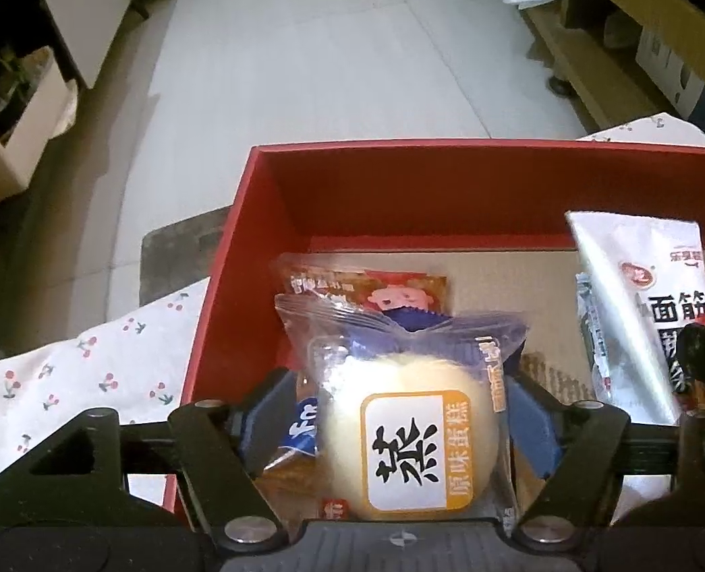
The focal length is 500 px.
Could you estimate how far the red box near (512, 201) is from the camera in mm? 232 mm or so.
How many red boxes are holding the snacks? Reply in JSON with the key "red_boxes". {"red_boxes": 1}
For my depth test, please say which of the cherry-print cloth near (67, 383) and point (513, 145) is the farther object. The cherry-print cloth near (67, 383) is further.
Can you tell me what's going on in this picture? A black gripper is positioned around a clear-wrapped round cake in a red box of packaged snacks, which rests on a cherry-print cloth above a tiled floor.
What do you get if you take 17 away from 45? 28
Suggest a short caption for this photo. Gripper reaching for a packaged cake
